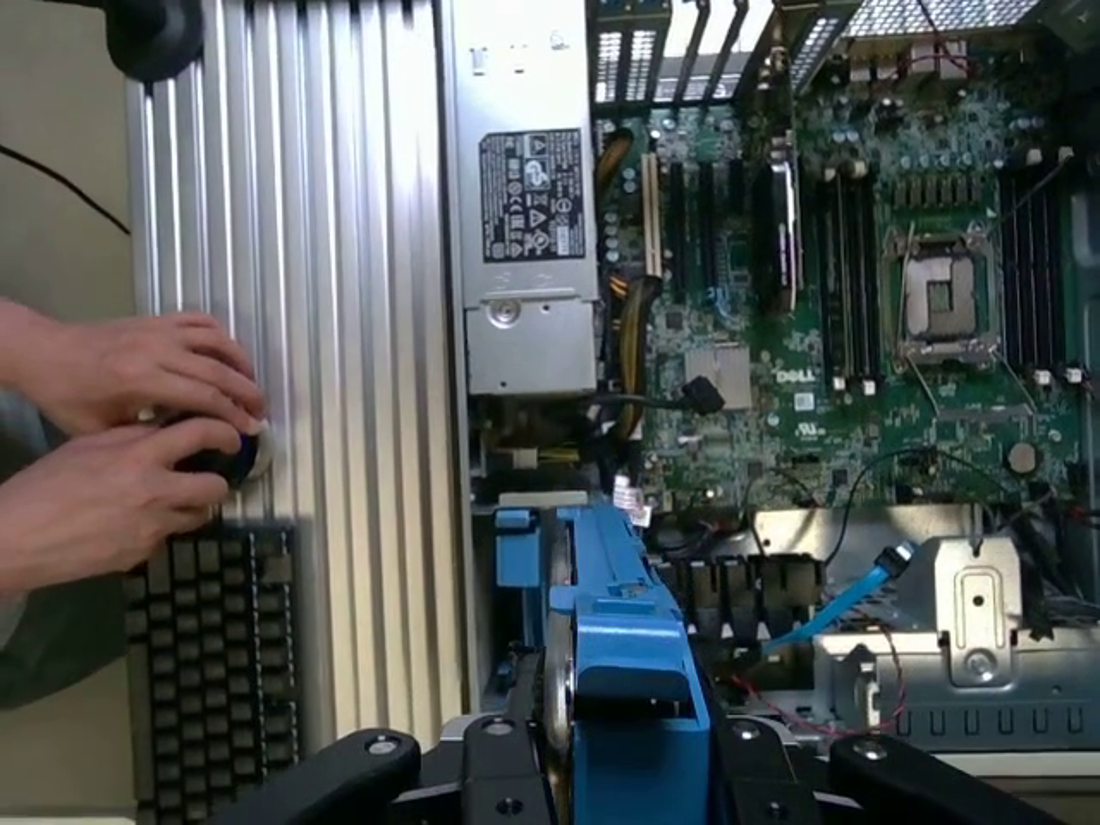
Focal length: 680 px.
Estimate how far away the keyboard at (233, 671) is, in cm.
48.7
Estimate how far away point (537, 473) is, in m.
0.413
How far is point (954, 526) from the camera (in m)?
0.480
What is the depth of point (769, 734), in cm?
9.8
